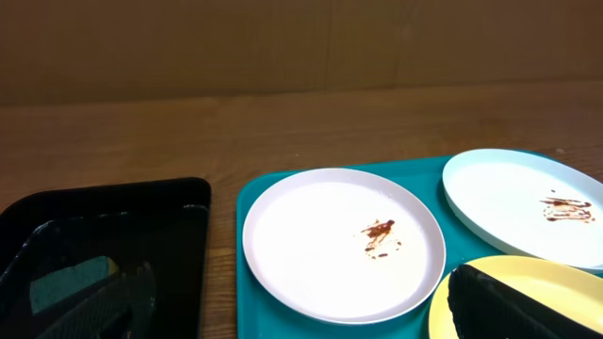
Prompt: What lateral offset separates the yellow-green plate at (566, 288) from the gripper's fingertips? Answer in a sentence.
Response: To line the gripper up with the yellow-green plate, it needs to move 21.7 centimeters to the right.

Prompt: Give me the side offset to the tray at (267, 320), measured from the fingertips. Answer in a sentence.
Response: Taken left-right from the claw, the tray at (267, 320) is located 2.7 centimeters to the left.

Prompt: In the approach direction, what's the distance between the fingertips and the yellow-green plate? Answer in a sentence.
Response: Depth-wise, along the approach, the yellow-green plate lies in front of the fingers by 11.0 centimeters.

Prompt: At what distance from the camera does the tray at (267, 320) appear? Answer in a sentence.
Response: Along the camera's viewing axis, the tray at (267, 320) is 24.0 centimeters out.

